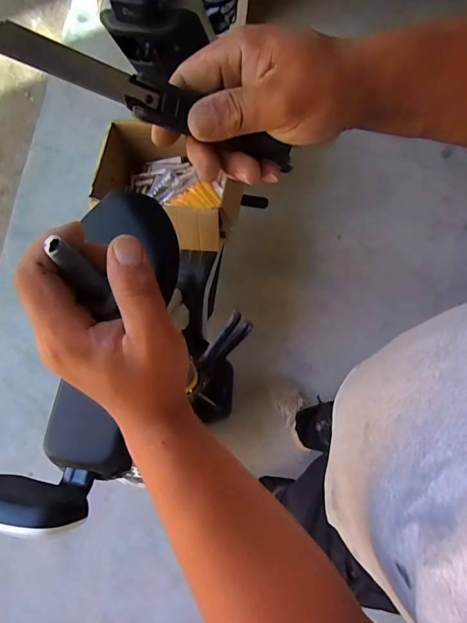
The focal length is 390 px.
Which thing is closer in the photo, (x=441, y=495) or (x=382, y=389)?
(x=441, y=495)

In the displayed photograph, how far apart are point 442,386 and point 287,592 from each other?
7.94 inches

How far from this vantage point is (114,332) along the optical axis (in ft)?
0.774

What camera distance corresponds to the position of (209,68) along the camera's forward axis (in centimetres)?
26.9

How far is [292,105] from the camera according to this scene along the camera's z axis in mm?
258

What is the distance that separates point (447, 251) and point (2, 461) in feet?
6.121

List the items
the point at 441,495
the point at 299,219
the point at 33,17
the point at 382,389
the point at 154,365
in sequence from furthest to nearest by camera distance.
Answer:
the point at 33,17 > the point at 299,219 > the point at 382,389 > the point at 441,495 > the point at 154,365

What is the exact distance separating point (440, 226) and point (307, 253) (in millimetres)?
582

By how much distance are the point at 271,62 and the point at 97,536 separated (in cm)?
157.2

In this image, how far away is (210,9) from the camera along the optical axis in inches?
41.70

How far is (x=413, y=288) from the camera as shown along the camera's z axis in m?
1.610

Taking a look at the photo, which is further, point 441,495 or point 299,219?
point 299,219

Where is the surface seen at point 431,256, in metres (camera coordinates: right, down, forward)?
(0.812, -0.223, 1.614)

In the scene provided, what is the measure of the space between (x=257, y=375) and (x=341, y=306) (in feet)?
1.543

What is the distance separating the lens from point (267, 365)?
4.757 ft

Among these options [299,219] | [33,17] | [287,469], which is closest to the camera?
[287,469]

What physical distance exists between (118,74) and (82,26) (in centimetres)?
202.4

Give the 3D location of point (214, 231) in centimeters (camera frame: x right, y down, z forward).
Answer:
(-5.2, -21.5, 106.9)

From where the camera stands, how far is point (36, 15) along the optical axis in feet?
6.454

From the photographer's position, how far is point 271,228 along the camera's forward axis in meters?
1.568

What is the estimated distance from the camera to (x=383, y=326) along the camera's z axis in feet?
5.162

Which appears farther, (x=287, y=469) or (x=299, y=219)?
(x=299, y=219)

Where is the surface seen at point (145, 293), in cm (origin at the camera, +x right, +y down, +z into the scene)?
(-5.3, -1.0, 22.9)
